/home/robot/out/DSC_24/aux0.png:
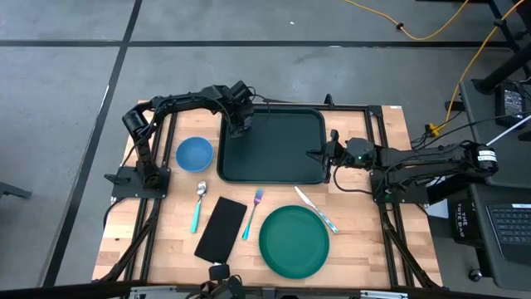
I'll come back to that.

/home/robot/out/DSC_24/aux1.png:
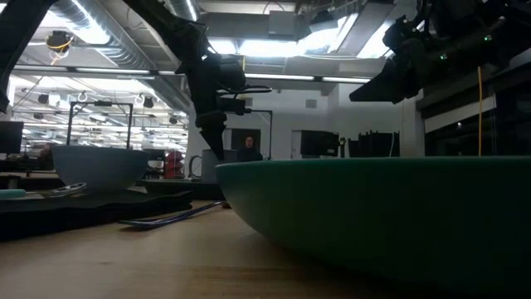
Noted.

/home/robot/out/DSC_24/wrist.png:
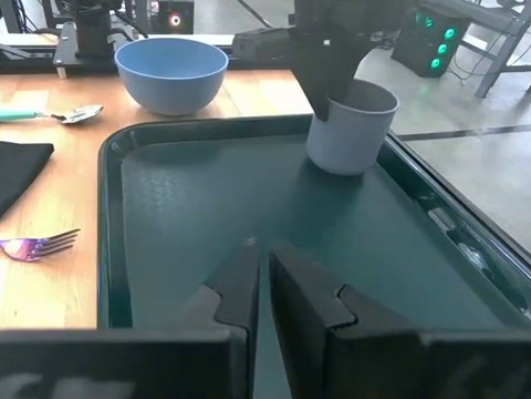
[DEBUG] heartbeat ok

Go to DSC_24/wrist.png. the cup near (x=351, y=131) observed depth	39.8 cm
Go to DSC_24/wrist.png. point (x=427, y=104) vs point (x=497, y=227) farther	point (x=427, y=104)
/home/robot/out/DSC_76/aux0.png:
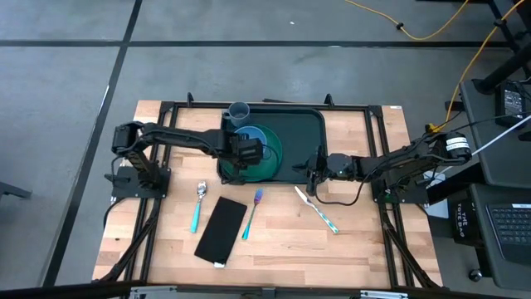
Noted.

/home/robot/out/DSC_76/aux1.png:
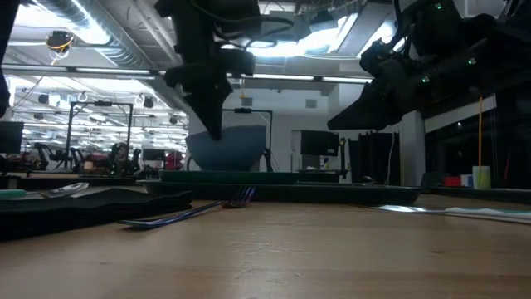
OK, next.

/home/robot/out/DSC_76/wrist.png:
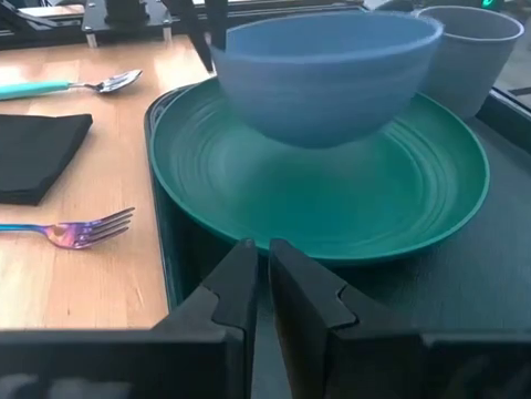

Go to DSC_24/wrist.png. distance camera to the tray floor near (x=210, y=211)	35.5 cm
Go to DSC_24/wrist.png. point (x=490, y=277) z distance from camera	34.3 cm
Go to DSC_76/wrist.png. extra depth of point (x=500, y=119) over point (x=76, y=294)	15.2 cm
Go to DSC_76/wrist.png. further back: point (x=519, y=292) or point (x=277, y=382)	point (x=519, y=292)
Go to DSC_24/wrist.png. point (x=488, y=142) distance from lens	249.0 cm
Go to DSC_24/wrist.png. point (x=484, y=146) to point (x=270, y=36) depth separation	212.2 cm
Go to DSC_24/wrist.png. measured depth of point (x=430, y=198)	40.6 cm
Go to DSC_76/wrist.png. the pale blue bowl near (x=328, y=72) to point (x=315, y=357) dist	16.7 cm
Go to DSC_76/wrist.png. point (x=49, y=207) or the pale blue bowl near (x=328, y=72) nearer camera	the pale blue bowl near (x=328, y=72)
